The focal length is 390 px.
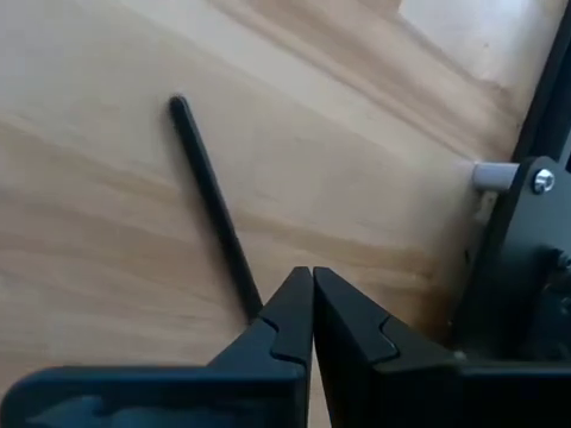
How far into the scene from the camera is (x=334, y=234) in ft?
0.469

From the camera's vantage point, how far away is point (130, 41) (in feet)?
0.325

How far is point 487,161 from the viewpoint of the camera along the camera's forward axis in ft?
0.592

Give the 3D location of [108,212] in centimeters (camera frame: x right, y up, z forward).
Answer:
(-4.8, 0.0, 10.3)

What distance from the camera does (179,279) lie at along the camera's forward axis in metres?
0.116

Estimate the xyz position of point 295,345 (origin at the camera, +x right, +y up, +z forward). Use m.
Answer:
(0.002, -0.021, 0.062)

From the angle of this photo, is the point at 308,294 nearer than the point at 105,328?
Yes

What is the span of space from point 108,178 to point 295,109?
6.1cm

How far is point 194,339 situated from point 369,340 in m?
0.075

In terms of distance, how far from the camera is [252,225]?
0.126 m

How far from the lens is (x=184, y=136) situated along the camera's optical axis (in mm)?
108

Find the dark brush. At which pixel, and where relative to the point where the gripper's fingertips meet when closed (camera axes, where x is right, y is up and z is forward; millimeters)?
(246, 291), offset (-22, -7, 17)

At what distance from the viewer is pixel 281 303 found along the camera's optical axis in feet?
0.258

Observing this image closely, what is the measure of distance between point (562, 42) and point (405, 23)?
100mm

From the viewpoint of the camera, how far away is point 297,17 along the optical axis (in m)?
0.121

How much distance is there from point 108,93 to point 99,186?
2.4 cm

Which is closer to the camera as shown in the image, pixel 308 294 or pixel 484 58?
pixel 308 294

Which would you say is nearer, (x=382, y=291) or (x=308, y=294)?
(x=308, y=294)
